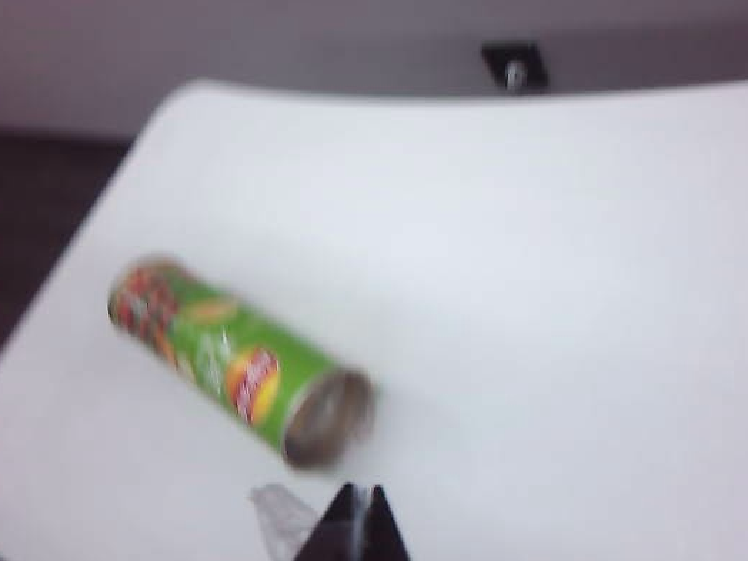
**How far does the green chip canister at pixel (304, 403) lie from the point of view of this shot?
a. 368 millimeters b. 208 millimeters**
a. 368 millimeters

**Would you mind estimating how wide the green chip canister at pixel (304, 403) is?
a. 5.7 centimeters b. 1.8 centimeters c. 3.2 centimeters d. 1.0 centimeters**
a. 5.7 centimeters

